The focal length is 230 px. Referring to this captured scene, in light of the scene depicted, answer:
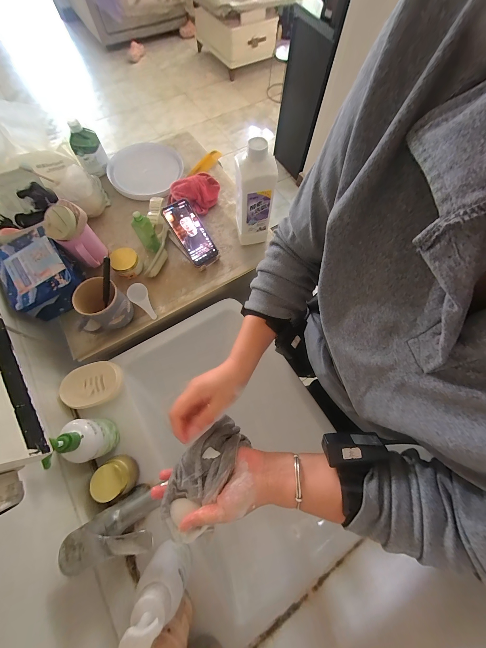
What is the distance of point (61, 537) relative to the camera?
0.33m

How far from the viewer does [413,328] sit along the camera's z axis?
20.5cm

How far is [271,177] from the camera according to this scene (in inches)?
17.97

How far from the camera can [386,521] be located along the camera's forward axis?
245 mm

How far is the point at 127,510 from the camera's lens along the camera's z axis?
33.9 cm

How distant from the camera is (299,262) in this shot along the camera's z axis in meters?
0.34

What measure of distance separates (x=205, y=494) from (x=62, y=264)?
52.6 cm

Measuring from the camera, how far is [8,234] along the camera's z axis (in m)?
0.53

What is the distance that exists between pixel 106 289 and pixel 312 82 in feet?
5.21

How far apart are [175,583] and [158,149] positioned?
1.02m

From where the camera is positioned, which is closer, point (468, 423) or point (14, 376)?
point (468, 423)

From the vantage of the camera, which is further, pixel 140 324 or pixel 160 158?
pixel 160 158

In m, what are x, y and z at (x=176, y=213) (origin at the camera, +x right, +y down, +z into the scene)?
(-0.163, -0.271, 0.556)

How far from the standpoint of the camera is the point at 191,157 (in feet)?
2.43

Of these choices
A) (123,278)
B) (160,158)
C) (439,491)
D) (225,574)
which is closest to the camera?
(439,491)

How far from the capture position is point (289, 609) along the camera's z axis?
0.40 metres

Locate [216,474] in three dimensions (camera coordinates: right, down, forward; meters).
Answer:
(-0.036, 0.201, 0.301)

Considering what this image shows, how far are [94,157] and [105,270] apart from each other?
0.43m

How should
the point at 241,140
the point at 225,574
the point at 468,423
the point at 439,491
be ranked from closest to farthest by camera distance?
the point at 468,423
the point at 439,491
the point at 225,574
the point at 241,140

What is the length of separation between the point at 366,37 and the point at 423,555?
1.64 metres

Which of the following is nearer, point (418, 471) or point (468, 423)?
point (468, 423)

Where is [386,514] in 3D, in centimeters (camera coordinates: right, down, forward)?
(15.6, 20.8, 24.6)

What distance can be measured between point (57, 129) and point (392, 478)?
2.89 m
